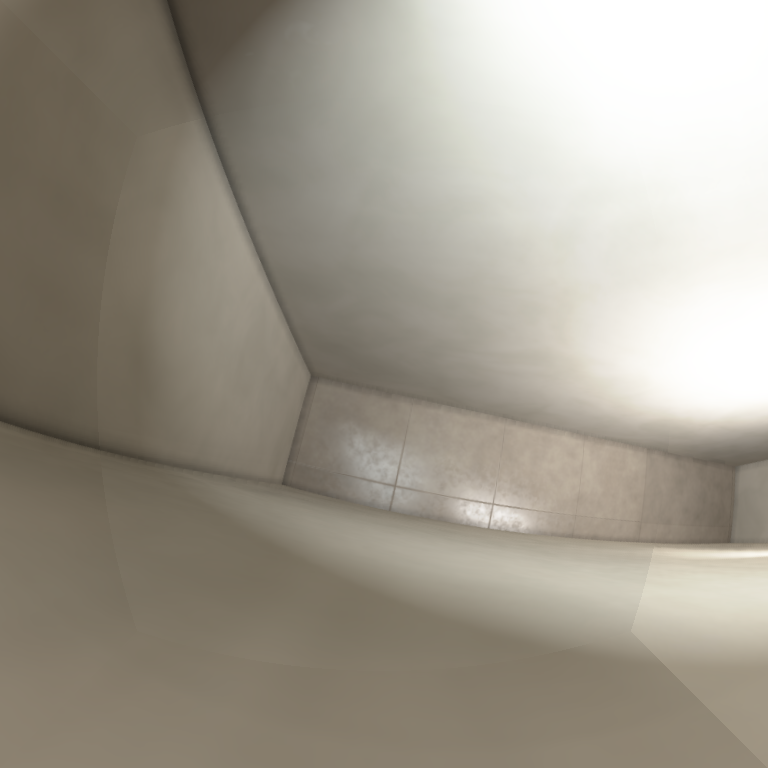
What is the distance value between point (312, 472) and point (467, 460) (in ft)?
3.018

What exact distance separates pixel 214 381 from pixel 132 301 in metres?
0.453

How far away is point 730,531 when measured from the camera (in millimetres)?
1965

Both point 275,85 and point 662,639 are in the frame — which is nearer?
point 662,639

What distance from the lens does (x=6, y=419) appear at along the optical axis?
31.3 cm

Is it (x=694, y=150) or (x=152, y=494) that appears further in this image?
(x=694, y=150)

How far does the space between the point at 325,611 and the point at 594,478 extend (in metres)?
2.459

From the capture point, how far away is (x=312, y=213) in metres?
0.851

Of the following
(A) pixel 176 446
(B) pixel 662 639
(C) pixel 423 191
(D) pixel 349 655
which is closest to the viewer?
(D) pixel 349 655

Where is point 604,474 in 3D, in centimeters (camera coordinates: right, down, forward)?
(149.1, 61.2, 211.0)

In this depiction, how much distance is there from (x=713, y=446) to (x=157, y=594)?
295.6 centimetres

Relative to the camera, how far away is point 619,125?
419 millimetres

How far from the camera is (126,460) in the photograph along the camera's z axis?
0.559 metres

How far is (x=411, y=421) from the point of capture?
2175mm

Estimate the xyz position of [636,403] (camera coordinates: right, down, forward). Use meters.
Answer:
(1.237, 0.096, 1.494)

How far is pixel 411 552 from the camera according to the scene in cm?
47.5

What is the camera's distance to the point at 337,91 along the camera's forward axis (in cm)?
50.4

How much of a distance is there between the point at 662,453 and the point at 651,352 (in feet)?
5.644

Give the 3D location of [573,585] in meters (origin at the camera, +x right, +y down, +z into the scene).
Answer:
(0.222, 0.236, 0.343)

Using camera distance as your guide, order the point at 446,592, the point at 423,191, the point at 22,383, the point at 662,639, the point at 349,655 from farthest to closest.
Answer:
the point at 423,191 → the point at 22,383 → the point at 446,592 → the point at 662,639 → the point at 349,655

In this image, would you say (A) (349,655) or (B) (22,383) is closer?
(A) (349,655)

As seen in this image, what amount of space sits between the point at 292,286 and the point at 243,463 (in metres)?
0.712

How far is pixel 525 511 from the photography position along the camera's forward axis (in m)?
2.031
